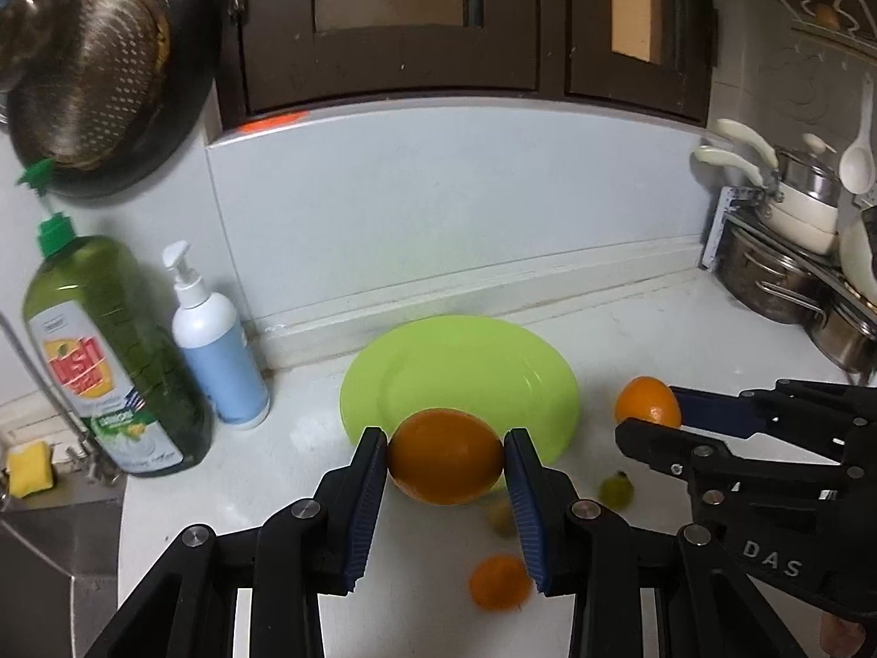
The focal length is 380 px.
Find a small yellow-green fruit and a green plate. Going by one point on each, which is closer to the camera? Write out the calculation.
Small yellow-green fruit: pixel (616, 495), depth ≈ 25.0 cm
Green plate: pixel (488, 369), depth ≈ 38.4 cm
Compare the depths: 25.0 < 38.4
Closer to the camera: small yellow-green fruit
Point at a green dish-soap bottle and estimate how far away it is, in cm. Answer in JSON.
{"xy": [117, 366], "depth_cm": 20.2}
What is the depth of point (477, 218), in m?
0.396
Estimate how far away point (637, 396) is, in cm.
15.4
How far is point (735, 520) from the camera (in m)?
0.074
